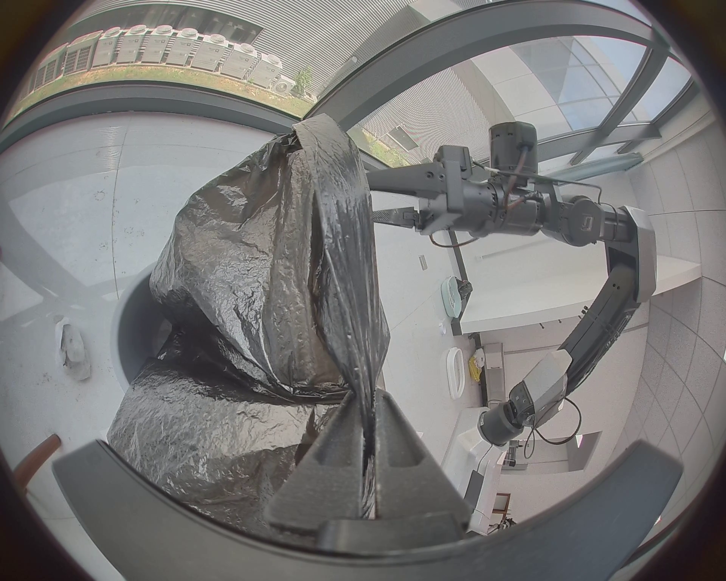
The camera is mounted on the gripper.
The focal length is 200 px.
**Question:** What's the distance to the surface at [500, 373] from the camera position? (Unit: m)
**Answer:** Around 2.63 m

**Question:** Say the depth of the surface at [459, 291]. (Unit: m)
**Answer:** Around 2.06 m

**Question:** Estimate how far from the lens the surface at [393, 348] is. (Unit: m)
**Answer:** Around 0.95 m

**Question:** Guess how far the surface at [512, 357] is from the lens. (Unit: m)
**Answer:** Around 2.58 m

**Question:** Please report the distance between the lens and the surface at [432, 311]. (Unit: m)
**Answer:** Around 1.46 m

